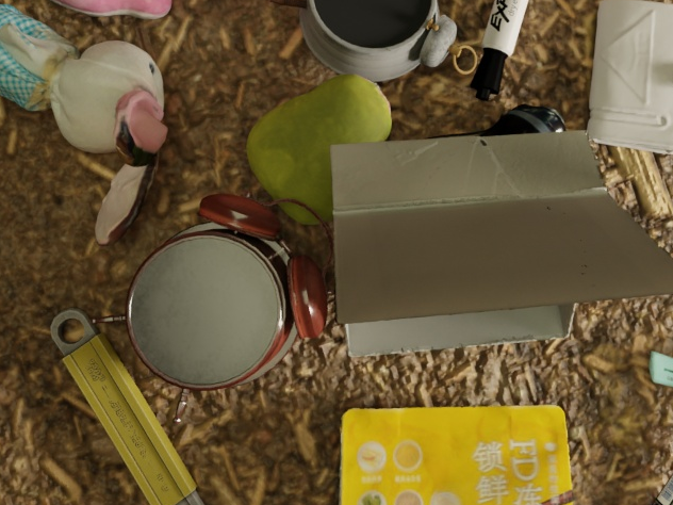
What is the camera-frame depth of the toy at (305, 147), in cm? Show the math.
Opposite edges: (374, 82), (284, 212)
Physical size parallel to the image plane ≈ 11.2 cm
Size in the image = √((374 − 284)² + (212 − 82)²) = 158 px
Focal length ≈ 980 px
Depth = focal length × physical size ÷ size in the image = 980 × 11.2 ÷ 158 = 69.5 cm
